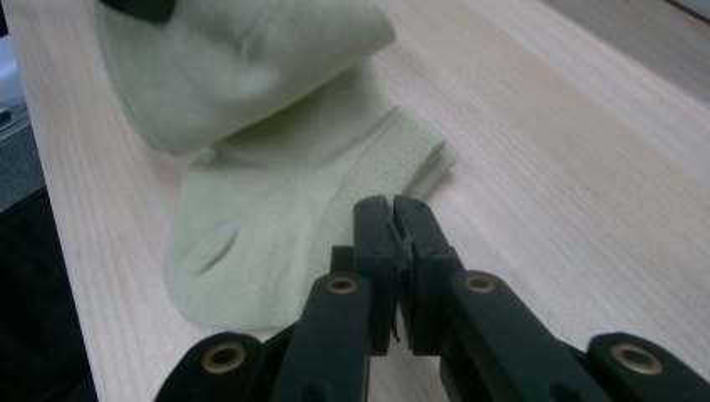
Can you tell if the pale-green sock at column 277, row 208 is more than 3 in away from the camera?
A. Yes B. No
A.
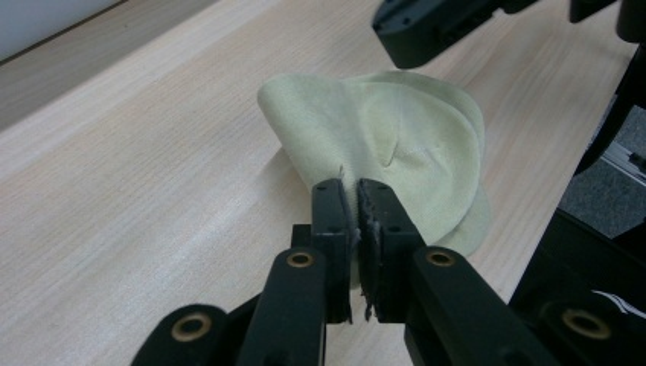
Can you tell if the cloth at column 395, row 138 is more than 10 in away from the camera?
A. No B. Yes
A.
